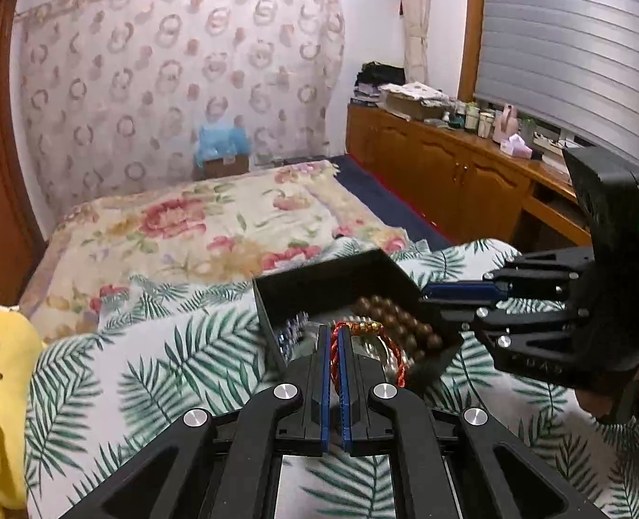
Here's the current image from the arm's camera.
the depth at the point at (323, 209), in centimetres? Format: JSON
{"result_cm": 104.8}

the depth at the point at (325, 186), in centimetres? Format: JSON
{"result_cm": 121.3}

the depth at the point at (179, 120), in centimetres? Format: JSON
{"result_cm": 157.5}

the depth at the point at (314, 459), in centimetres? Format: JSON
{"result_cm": 17.1}

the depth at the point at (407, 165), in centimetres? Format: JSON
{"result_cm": 165.2}

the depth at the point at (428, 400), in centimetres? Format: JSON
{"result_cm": 20.8}

